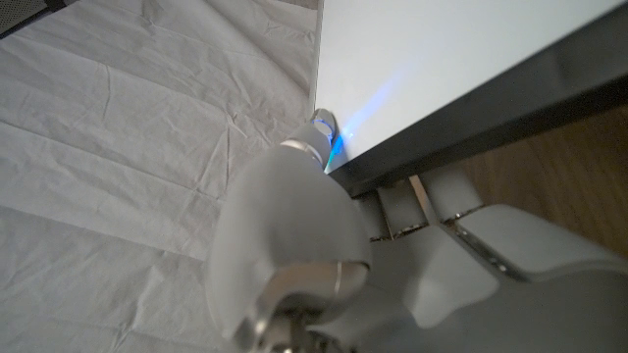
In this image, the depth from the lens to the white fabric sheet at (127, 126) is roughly 45.0cm.
